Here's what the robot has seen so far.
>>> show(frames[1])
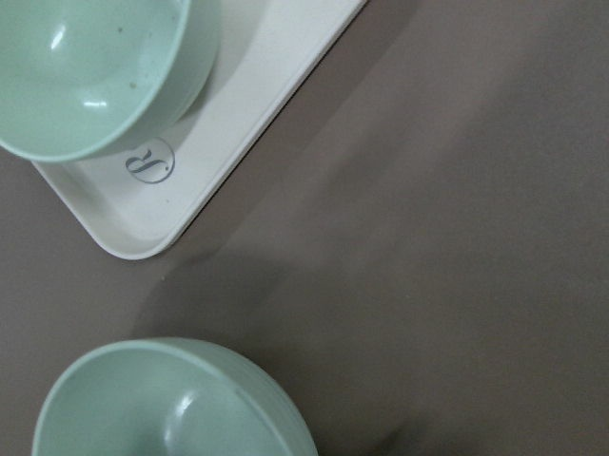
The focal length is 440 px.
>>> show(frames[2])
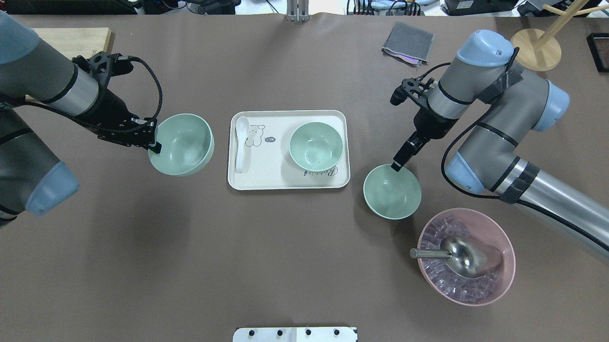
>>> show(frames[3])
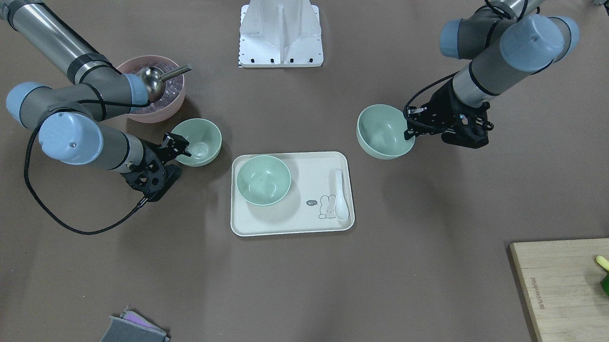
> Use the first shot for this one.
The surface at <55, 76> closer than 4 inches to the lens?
no
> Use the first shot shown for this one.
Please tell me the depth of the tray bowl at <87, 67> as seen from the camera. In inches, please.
9.0 inches
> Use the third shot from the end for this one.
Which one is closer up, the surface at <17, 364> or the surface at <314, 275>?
the surface at <314, 275>
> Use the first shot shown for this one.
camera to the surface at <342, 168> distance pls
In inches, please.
7.7 inches
